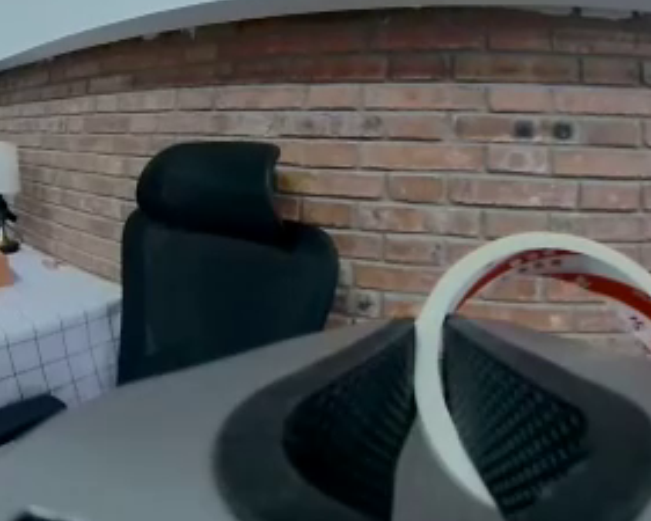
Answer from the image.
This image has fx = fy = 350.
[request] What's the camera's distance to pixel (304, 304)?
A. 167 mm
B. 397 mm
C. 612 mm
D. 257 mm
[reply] C.
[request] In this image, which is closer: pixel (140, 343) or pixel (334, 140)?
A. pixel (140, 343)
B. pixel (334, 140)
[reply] B.
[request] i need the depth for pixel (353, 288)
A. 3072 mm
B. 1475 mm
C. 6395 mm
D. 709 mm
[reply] D.
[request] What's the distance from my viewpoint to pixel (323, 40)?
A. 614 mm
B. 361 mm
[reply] A.
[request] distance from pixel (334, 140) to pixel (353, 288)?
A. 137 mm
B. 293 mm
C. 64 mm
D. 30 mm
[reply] B.
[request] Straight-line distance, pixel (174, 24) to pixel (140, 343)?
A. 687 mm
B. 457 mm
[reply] A.
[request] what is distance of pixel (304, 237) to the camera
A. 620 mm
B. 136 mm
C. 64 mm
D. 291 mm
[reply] A.
